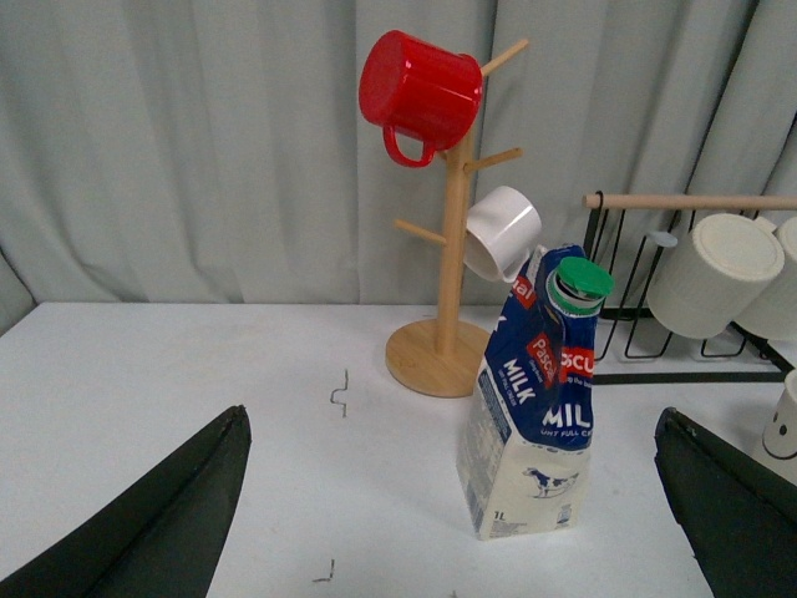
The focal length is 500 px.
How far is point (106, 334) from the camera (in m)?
0.58
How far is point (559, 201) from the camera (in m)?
0.54
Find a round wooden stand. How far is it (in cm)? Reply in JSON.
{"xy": [425, 370], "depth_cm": 50.8}
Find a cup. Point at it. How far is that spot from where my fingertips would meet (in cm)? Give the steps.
Where the fingertips would meet: pixel (442, 411), depth ≈ 10.2 cm
Cup: pixel (419, 87), depth ≈ 34.4 cm
Forward = object depth - fingertip depth = 34.4 - 10.2 = 24.2 cm
Right of the fingertips ≈ 0.5 cm
Down from the fingertips ≈ -17.3 cm
Straight-line distance = √(forward² + right² + down²) = √(24.2² + 0.5² + (-17.3)²) = 29.8 cm
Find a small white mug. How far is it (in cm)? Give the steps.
Position in the image: (717, 268)
Opposite edges: (665, 326), (764, 221)
Span in the image = √((764 - 665)² + (326 - 221)²) = 144 px
Actual span ≈ 12.7 cm
Depth = focal length × actual span / span in the image = 500 × 12.7 / 144 = 44.1 cm
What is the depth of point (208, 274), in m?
0.60
